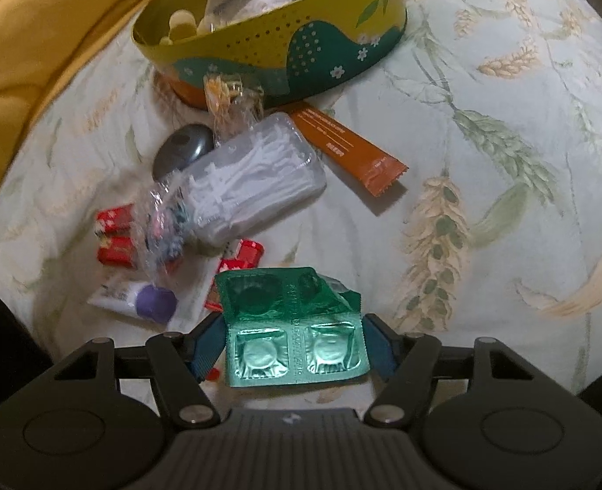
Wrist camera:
the point at (402, 192) distance from viewpoint: 17.6 centimeters.
real distance the point at (131, 321) to the point at (131, 142): 17.2 centimeters.
the point at (156, 21) distance to camera: 25.0 centimeters.
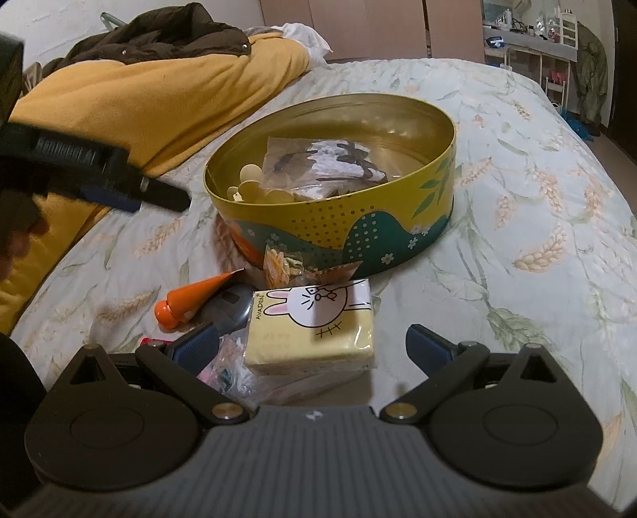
the point at (509, 138) distance from viewpoint: 34.5 centimeters.
real distance the point at (252, 395) to the point at (436, 363): 11.4 centimeters.
the point at (252, 395) distance to camera: 16.2 centimeters.
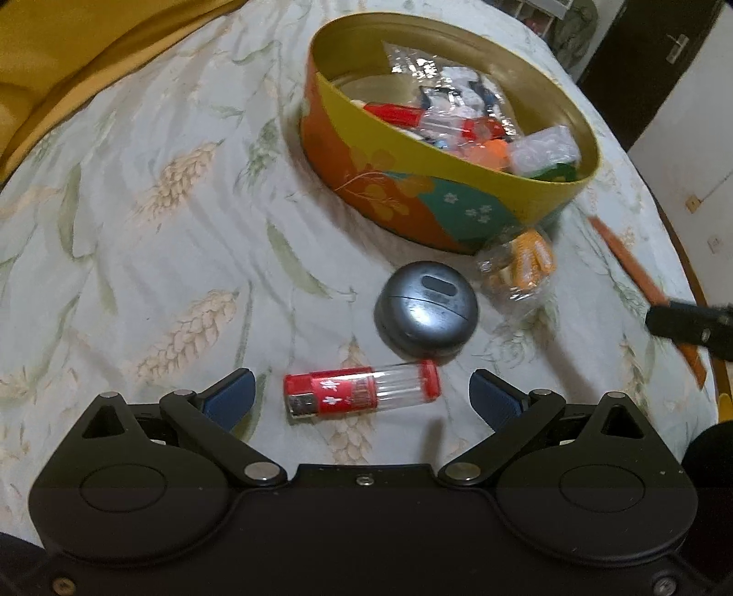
the point at (328, 20) distance from viewpoint: 40.9 centimeters.
real distance the point at (552, 328) to the point at (328, 20): 51.9 centimeters.
the point at (552, 328) distance to camera: 23.8 centimeters.
